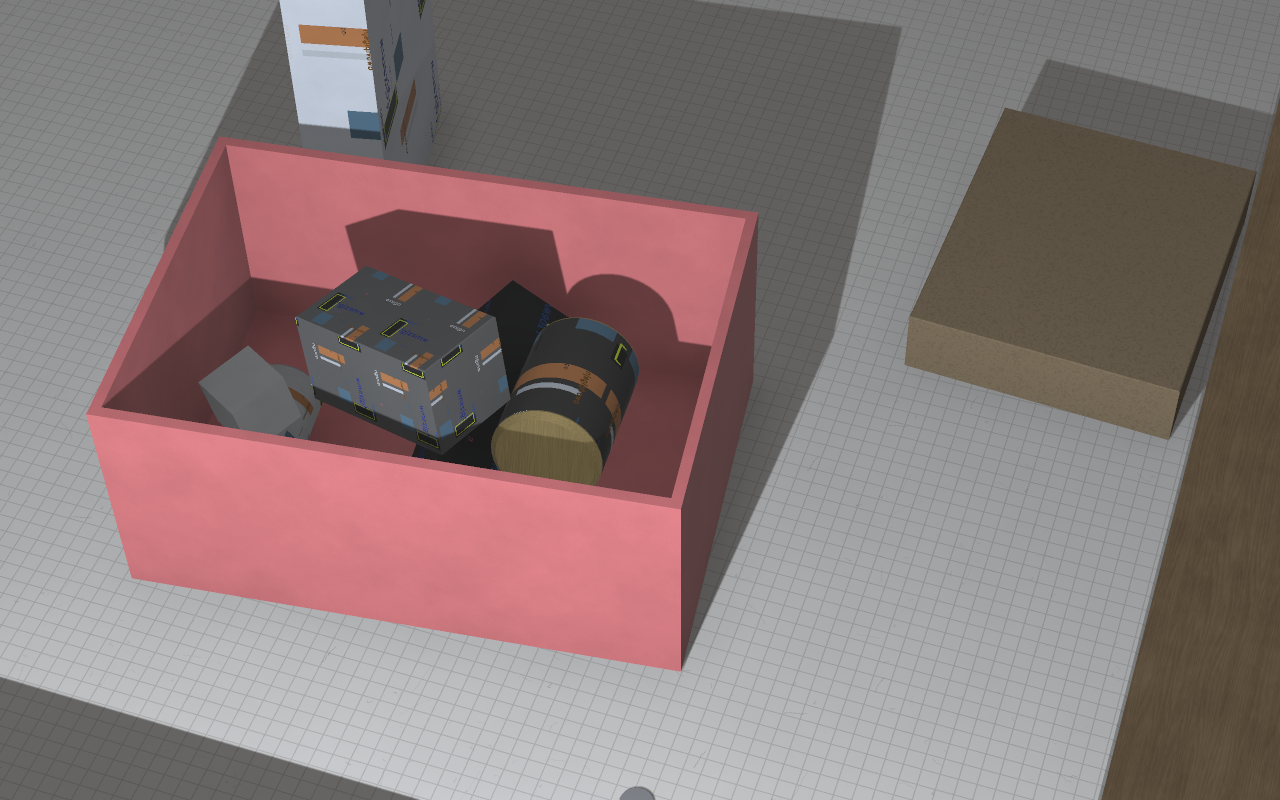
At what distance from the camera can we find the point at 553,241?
67.09 inches

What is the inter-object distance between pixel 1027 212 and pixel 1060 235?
0.032 metres

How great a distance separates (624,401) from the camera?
5.310 feet

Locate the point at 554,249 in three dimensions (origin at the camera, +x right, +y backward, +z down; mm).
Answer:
(-59, -1710, -105)

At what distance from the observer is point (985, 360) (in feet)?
5.741

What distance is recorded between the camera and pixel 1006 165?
1849mm

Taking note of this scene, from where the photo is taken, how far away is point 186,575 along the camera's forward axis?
165.2 centimetres

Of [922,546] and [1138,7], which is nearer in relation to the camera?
[922,546]

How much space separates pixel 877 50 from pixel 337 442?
58.4cm

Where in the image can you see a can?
(567, 403)

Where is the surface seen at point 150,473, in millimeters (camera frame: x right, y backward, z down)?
(-313, -1574, 47)

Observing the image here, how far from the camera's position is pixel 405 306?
5.160ft

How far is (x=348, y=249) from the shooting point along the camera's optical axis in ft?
5.760

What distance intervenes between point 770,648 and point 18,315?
2.063 feet

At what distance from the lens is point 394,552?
1.581 metres

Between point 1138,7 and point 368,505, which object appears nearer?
point 368,505

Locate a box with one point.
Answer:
(404, 359)

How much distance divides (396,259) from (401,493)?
272 millimetres

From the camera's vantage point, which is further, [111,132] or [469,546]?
[111,132]
